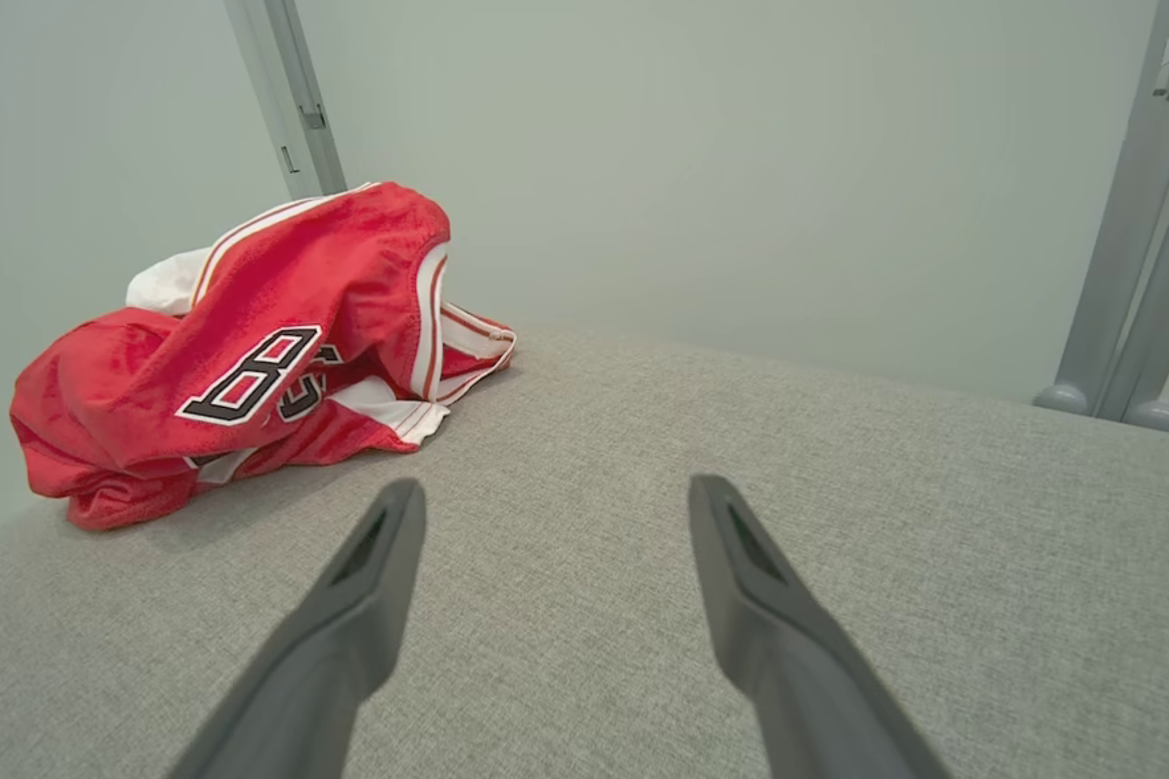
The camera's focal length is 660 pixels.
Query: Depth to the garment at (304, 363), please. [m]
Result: 0.315 m
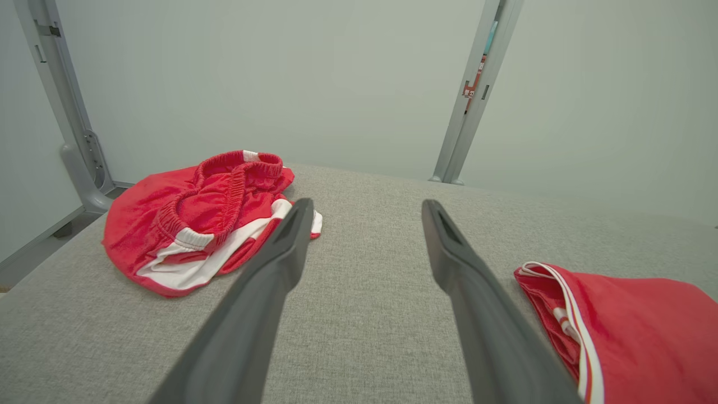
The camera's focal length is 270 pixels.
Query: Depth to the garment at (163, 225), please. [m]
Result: 0.208 m
